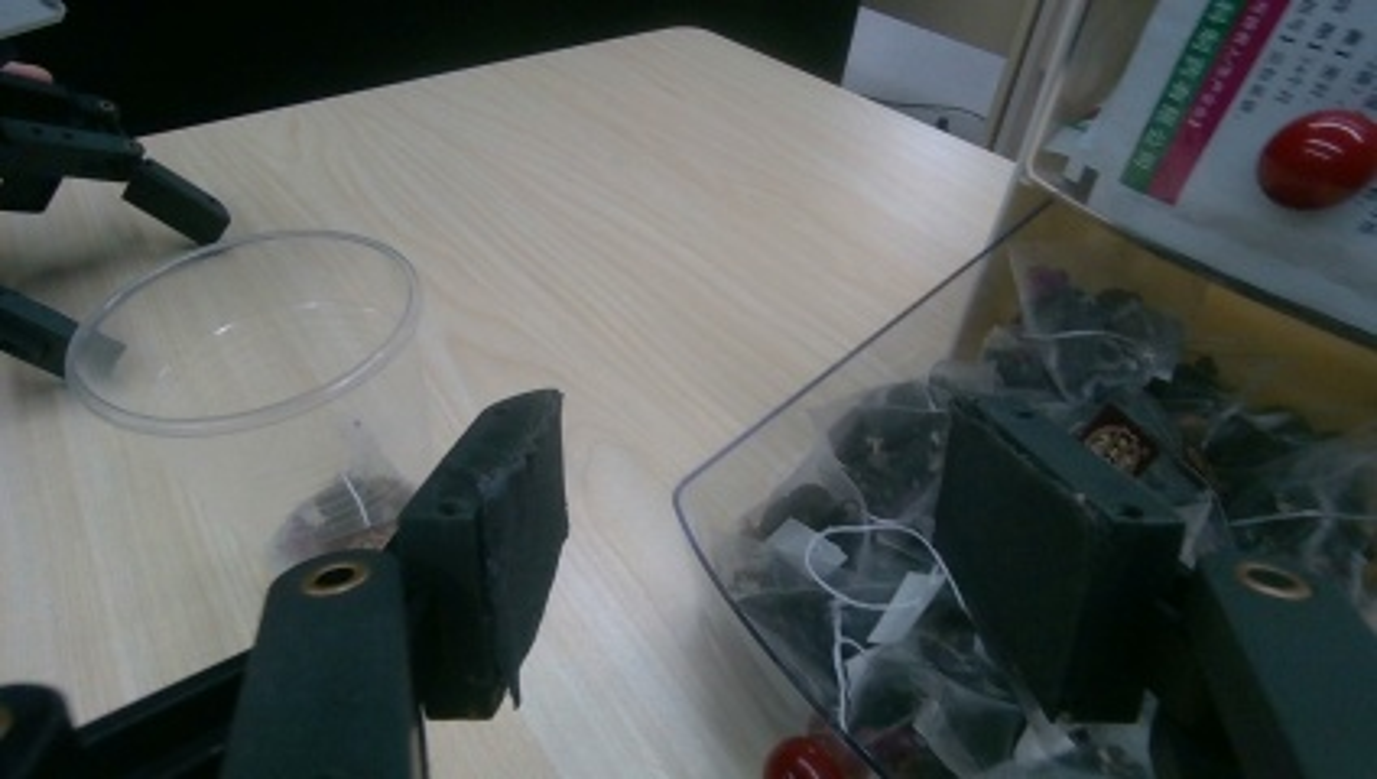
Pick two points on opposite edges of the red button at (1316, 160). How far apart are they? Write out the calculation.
Physical size ≈ 1.7 cm
Edges: (1316, 111), (1316, 209)
Apparent size = 209 - 111 = 98 px
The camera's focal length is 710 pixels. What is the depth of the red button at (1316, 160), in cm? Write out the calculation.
Depth = focal length * physical size / apparent size = 710 * 1.7 / 98 = 12.3 cm
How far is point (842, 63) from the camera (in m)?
1.354
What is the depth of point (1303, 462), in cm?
17.4
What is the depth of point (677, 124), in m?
0.450
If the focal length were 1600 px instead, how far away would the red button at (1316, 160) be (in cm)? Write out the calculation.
Depth = focal length * physical size / apparent size = 1600 * 1.7 / 98 = 27.8 cm
